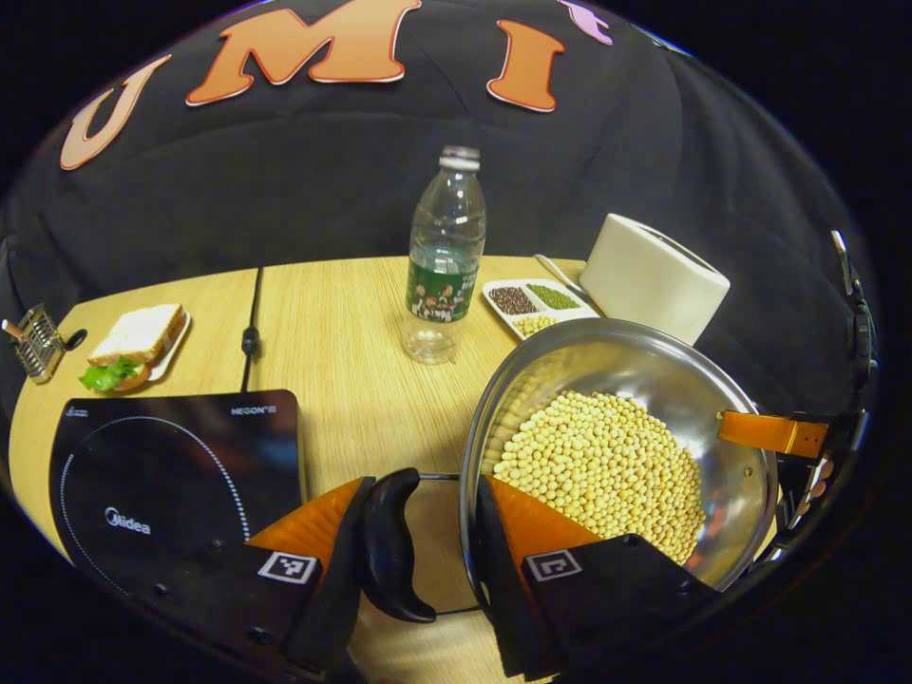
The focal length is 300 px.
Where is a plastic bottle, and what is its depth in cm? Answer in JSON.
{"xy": [448, 217], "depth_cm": 21.8}
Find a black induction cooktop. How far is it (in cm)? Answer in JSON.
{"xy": [174, 466], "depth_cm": 14.8}
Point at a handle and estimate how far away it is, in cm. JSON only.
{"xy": [381, 533], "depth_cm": 9.6}
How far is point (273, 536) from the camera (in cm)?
7.6
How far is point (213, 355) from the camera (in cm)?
30.0
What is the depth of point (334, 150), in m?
0.35
